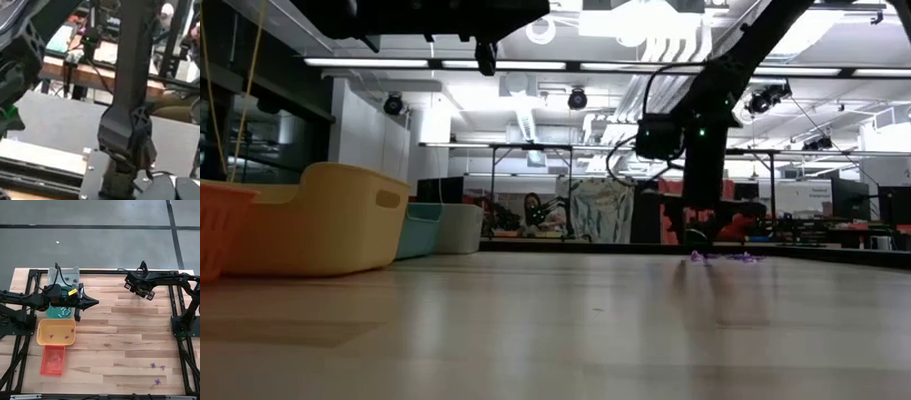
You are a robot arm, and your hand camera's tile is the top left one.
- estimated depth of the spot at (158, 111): 178 centimetres.
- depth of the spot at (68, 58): 166 centimetres.
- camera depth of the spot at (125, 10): 50 centimetres.
